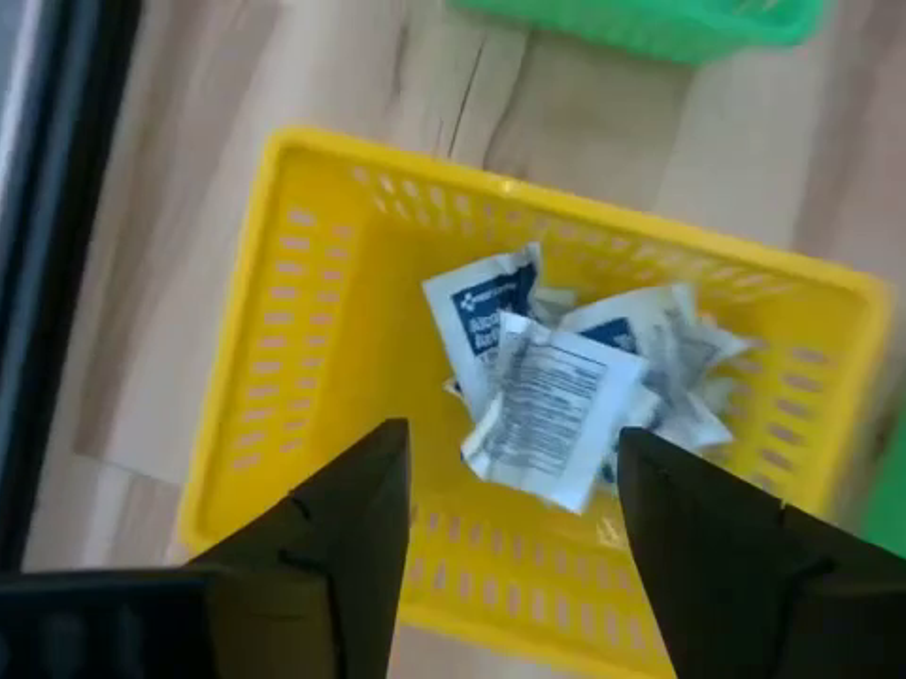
Q1. How much do the fingers need to go left or right to get in line with the yellow tray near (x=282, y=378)? [centimetres] Digits only. Use signs: + is right.
A1. -6.5

Q2. The gripper must shift which way to line up with the white-grey sachet, left or right?
A2. right

Q3. If we only count the gripper's forward direction, how far is the white-grey sachet from the fingertips? [centimetres] Digits only.
A3. 5.8

